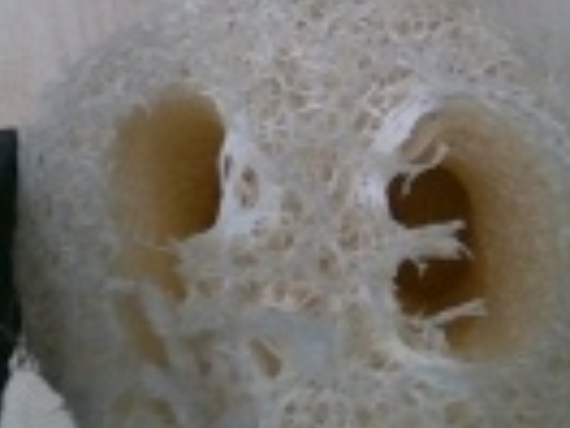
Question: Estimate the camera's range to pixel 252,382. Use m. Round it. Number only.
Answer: 0.08

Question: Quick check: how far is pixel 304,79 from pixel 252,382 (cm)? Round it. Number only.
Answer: 3

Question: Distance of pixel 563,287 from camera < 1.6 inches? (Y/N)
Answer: N

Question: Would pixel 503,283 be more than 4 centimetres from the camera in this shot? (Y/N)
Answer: Y

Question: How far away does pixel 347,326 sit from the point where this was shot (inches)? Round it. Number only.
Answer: 3

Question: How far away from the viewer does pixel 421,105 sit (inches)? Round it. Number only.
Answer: 3

